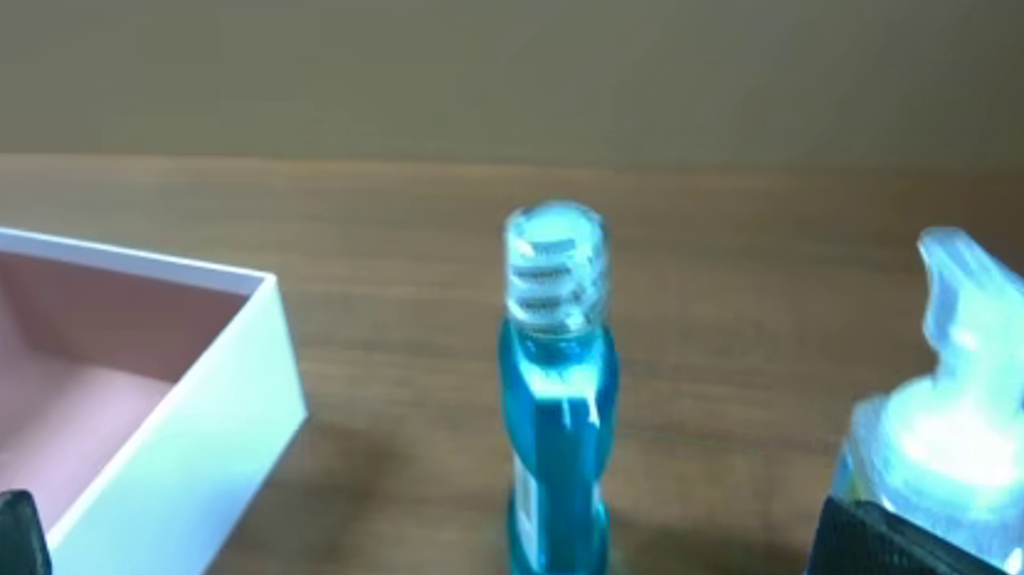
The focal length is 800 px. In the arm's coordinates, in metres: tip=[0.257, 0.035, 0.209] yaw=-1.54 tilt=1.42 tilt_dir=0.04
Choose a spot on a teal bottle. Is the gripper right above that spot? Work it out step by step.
Teal bottle: pixel (558, 344)
Where the gripper would land: below the picture
Offset right in the picture ≈ 0.028 m
Offset up in the picture ≈ 0.129 m
Picture right, in the arm's axes = (cos(yaw), sin(yaw)) = (cos(-1.54), sin(-1.54)) = (0.031, -1.000)
Picture up, in the arm's axes = (-sin(yaw), cos(yaw)) = (1.000, 0.031)
Move = offset right · picture right + offset up · picture up = 0.028 · (0.031, -1.000) + 0.129 · (1.000, 0.031) = (0.130, -0.024) m
New position = tip + move = (0.257, 0.035) + (0.130, -0.024) = (0.387, 0.011) m
Length of the move = √(0.130² + (-0.024)²) = 0.132 m
Lined up (within 0.02 m)? 0.132 ≥ 0.02, so no
